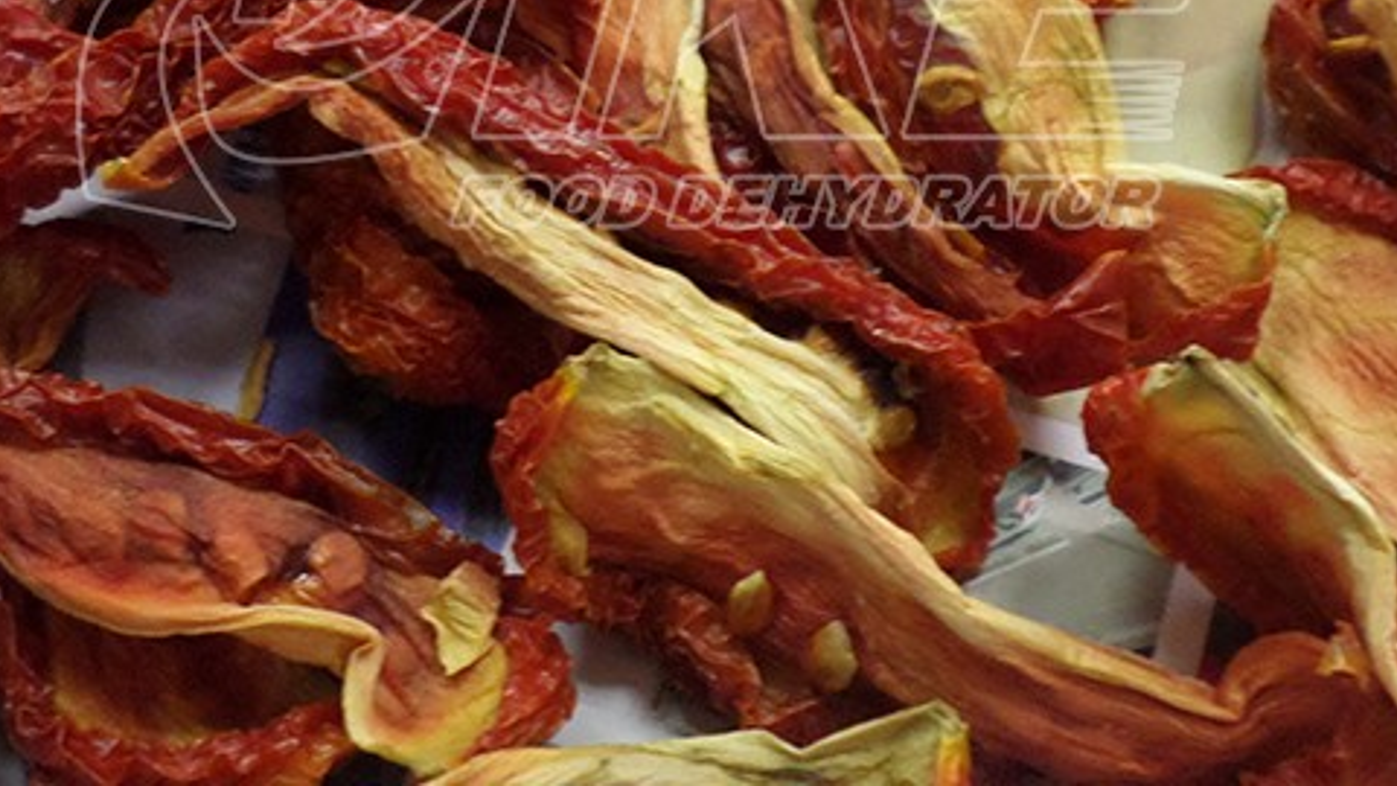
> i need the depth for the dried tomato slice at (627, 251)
0.22 m from the camera.
